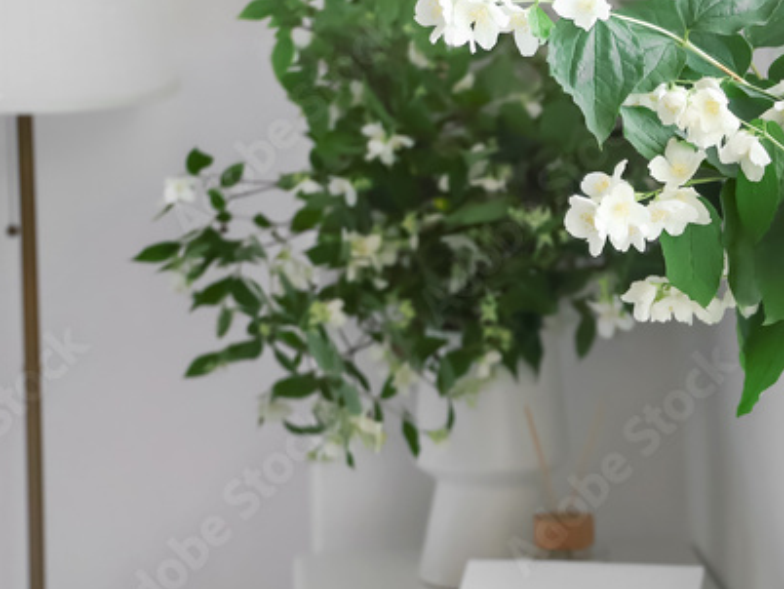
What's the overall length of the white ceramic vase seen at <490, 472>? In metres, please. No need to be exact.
About 0.23 m.

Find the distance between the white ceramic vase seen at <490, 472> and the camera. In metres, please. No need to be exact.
About 2.11 m.

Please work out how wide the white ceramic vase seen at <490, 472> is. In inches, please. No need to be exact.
About 4 in.

